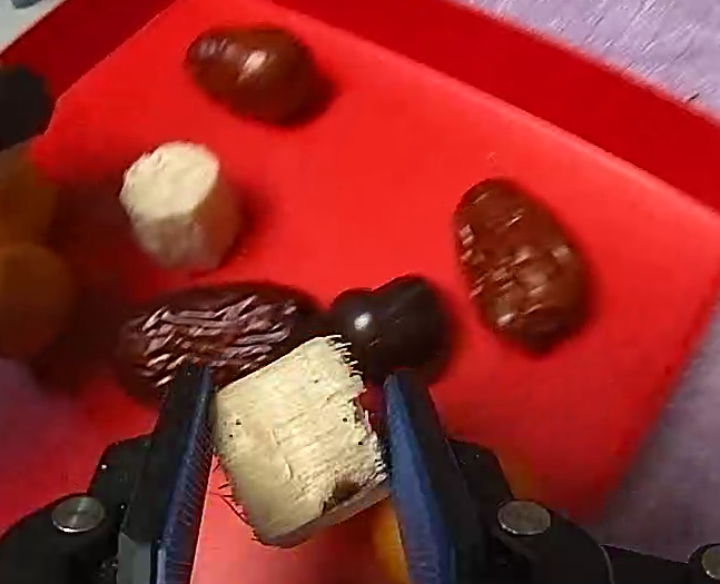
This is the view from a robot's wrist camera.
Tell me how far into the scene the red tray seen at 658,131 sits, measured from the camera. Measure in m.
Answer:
roughly 0.168 metres
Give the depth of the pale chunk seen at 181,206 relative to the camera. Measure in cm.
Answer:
roughly 16.5 centimetres
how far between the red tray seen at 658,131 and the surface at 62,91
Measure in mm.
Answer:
roughly 210 millimetres
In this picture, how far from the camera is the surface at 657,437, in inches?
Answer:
roughly 6.0 inches
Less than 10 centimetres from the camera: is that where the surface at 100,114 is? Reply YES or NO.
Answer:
NO
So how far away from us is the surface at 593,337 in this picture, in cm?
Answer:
roughly 16.4 centimetres
